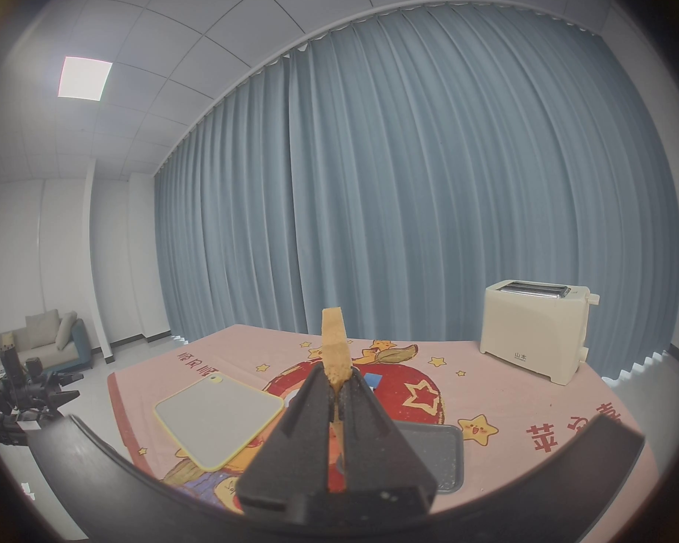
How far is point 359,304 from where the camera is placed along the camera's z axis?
3.718 ft

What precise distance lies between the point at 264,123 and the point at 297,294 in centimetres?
133.9

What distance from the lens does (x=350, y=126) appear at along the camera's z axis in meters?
0.96

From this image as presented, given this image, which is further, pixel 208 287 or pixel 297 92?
pixel 208 287

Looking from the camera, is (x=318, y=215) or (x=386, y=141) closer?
(x=386, y=141)

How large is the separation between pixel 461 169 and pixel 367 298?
0.85 meters

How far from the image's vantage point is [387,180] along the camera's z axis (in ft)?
3.06

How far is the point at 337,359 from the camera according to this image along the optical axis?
8.3cm

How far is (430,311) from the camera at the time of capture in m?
0.94

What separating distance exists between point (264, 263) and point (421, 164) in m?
1.20

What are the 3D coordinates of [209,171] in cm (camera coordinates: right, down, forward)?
(-129.7, -99.4, 155.5)

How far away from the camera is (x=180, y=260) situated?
2001 mm

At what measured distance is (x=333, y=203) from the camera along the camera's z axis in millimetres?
1089

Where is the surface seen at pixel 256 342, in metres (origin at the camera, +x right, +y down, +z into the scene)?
(-0.292, 0.250, 0.625)

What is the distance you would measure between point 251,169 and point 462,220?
4.913 feet

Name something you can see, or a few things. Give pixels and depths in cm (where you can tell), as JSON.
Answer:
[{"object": "bread", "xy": [334, 347], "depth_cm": 9.1}, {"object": "toaster", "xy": [533, 328]}]

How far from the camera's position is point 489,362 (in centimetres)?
33.3

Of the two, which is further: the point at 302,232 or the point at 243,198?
the point at 243,198
